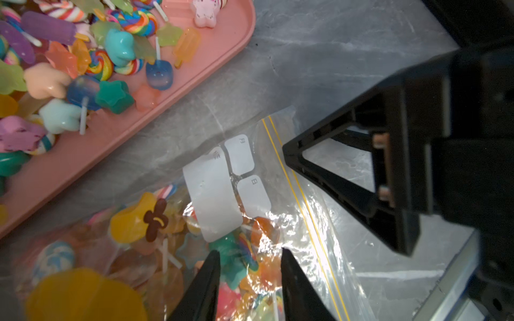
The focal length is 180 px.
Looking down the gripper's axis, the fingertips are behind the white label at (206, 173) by 4.2 cm.
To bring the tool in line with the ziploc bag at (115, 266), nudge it left.
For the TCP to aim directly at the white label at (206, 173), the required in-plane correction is 3.1 cm left and 2.4 cm up.
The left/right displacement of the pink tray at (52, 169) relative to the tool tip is 14.3 cm left.
